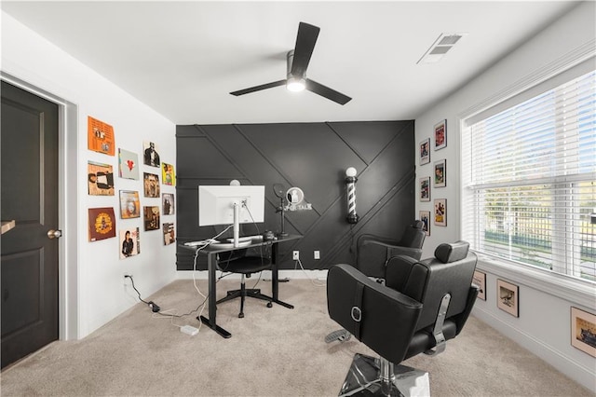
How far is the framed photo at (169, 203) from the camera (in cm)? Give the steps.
Edge pixels: (168, 192), (168, 215)
Actual span ≈ 33.7 cm
Span in pixels = 215 - 192 = 23 px
Focal length ≈ 230 px
Depth = focal length · actual span / span in pixels = 230 · 33.7 / 23 = 337.0 cm
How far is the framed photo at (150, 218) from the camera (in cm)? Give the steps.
Edge pixels: (151, 205), (151, 230)
Actual span ≈ 32.9 cm
Span in pixels = 230 - 205 = 25 px
Depth = focal length · actual span / span in pixels = 230 · 32.9 / 25 = 302.7 cm
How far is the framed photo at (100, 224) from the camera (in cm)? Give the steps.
Edge pixels: (101, 207), (101, 240)
Actual span ≈ 32.7 cm
Span in pixels = 240 - 207 = 33 px
Depth = focal length · actual span / span in pixels = 230 · 32.7 / 33 = 227.9 cm
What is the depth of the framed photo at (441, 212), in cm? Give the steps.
Edge pixels: (440, 198), (440, 226)
Actual span ≈ 36.0 cm
Span in pixels = 226 - 198 = 28 px
Depth = focal length · actual span / span in pixels = 230 · 36.0 / 28 = 295.7 cm
